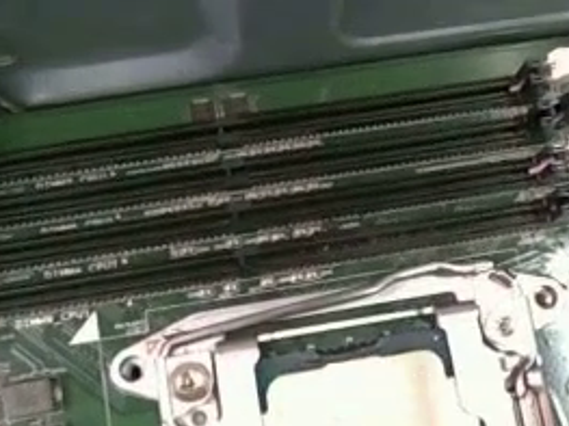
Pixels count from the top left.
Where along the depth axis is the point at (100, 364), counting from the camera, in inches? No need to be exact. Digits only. 7
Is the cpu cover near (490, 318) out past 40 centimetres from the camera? no
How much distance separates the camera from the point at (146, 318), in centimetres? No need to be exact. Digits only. 19
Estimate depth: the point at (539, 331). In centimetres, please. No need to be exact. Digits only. 19
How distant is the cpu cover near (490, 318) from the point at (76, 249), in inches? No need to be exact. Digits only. 4
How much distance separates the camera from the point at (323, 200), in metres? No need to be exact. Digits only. 0.20
